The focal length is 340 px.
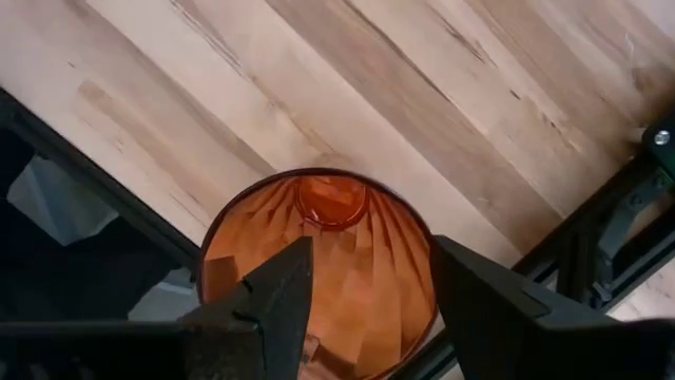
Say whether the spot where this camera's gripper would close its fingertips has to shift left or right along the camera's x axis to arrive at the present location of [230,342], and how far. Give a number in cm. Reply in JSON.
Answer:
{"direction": "left", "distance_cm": 2.5}

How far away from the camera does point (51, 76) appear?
25.5 cm

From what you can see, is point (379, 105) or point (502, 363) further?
point (379, 105)

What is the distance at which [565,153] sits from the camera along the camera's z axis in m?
0.269

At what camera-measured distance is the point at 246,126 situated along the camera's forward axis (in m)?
0.264

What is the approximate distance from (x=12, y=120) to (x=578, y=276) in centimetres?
43.4

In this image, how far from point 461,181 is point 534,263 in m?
0.091

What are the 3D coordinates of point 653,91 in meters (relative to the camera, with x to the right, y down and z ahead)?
(0.237, -0.076, 0.258)

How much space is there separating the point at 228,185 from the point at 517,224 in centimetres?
23.9

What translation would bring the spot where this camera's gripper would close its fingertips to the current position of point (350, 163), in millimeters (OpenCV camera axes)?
(-4, -40, 162)

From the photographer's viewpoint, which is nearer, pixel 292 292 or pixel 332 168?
pixel 292 292

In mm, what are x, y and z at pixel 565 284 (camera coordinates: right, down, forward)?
(158, 66, 241)

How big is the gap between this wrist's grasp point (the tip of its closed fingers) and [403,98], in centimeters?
17.8

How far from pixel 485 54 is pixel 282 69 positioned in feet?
0.498

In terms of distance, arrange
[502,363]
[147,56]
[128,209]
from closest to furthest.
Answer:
[502,363], [147,56], [128,209]

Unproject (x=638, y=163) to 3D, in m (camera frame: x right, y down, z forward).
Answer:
(0.229, -0.021, 0.262)

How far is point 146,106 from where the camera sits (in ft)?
0.853

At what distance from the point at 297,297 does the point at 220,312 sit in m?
0.025

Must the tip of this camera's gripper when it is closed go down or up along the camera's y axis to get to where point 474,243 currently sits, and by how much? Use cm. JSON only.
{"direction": "down", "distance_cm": 2.6}

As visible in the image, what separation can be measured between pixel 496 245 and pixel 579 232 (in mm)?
61

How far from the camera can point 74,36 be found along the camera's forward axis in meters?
0.248

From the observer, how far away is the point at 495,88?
0.258 meters

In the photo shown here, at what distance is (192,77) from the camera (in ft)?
0.839

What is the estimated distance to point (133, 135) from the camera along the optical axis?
0.265 metres

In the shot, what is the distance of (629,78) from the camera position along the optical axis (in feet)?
0.840

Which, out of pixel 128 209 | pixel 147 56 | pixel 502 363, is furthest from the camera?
pixel 128 209
